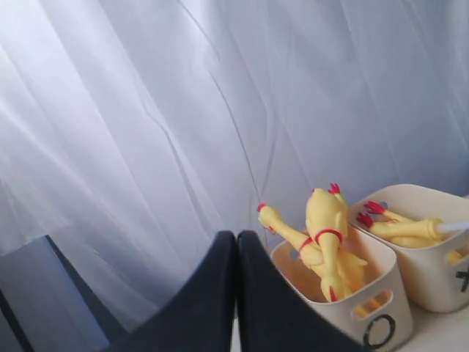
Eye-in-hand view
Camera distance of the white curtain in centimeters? 87.3
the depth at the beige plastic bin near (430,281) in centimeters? 62.7
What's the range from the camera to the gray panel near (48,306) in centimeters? 108.3
